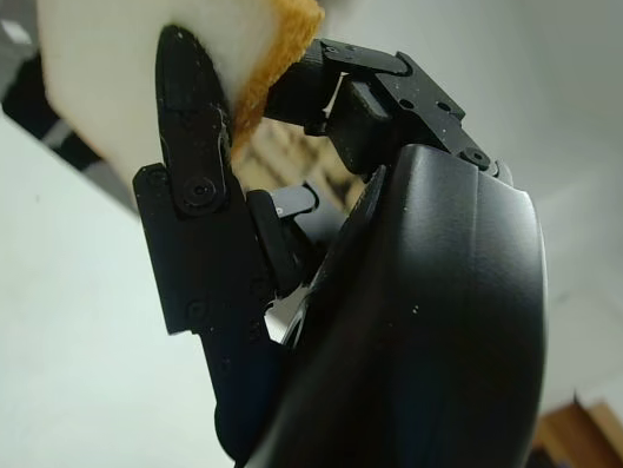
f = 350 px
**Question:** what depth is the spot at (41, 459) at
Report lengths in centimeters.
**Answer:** It's roughly 26.8 centimeters from the lens.

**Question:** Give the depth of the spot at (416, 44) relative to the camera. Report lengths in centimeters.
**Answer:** I'd estimate 304.3 centimeters.

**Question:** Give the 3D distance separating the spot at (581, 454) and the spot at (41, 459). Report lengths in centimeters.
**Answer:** Approximately 467.1 centimeters.

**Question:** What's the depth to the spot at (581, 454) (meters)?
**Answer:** The depth is 3.477 meters.

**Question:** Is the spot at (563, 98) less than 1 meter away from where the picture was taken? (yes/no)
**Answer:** No.

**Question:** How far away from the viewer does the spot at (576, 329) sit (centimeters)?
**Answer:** It's roughly 399.2 centimeters from the lens.

